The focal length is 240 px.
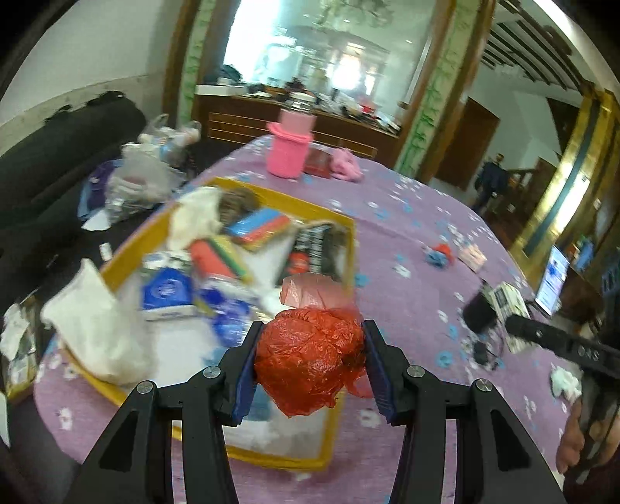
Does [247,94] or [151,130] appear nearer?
[151,130]

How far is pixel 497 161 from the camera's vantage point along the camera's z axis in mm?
2597

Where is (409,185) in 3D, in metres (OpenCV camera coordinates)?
(0.311, -0.259, 0.712)

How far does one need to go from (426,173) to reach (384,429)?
153.3 cm

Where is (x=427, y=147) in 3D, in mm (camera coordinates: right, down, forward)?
(738, -762, 1313)

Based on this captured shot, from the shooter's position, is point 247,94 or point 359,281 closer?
point 359,281

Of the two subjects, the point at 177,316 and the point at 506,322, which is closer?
the point at 506,322

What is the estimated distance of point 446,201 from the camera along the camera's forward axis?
29.70 inches

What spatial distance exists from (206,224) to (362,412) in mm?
271

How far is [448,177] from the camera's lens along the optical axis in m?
4.207

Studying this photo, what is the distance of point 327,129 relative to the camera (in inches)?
45.14

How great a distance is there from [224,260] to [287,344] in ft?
0.624

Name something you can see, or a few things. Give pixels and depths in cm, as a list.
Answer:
- yellow tray [341,248]: 30.9 cm
- purple flowered cloth [407,240]: 43.4 cm
- pale pink bag [310,289]: 12.8 cm
- crumpled red plastic bag [310,360]: 8.8 cm

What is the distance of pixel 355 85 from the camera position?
3.792 feet

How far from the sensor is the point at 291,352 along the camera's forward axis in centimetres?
9.0

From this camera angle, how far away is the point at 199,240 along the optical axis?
0.876 feet

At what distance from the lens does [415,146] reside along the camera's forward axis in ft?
4.347

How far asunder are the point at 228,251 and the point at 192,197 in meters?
0.087
